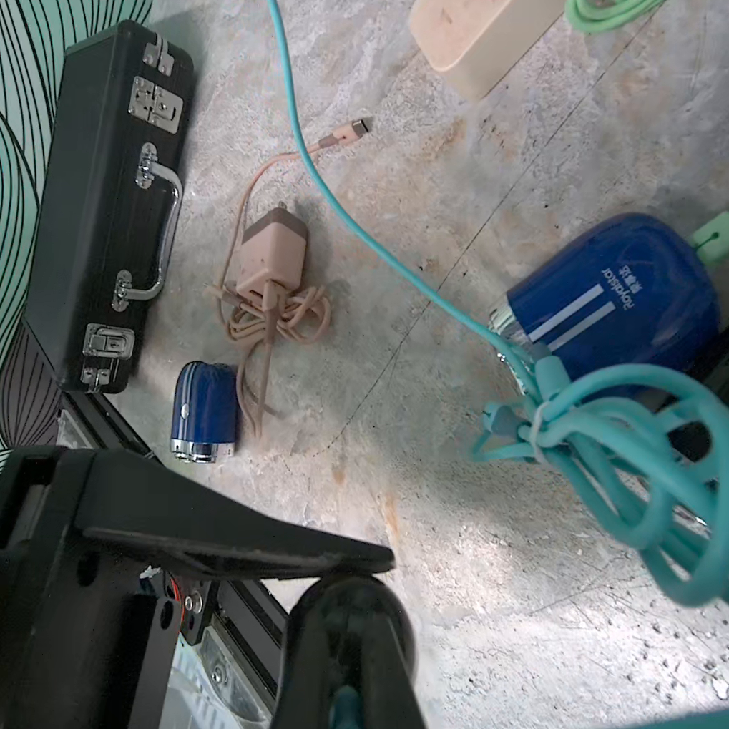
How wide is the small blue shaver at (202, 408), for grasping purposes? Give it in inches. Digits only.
1.9

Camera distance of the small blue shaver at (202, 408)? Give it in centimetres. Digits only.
34.3

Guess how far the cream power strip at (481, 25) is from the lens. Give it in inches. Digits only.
8.1

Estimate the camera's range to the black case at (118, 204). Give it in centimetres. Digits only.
41.6

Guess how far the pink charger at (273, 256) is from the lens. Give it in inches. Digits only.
11.7

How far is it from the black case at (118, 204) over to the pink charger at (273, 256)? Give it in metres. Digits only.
0.205

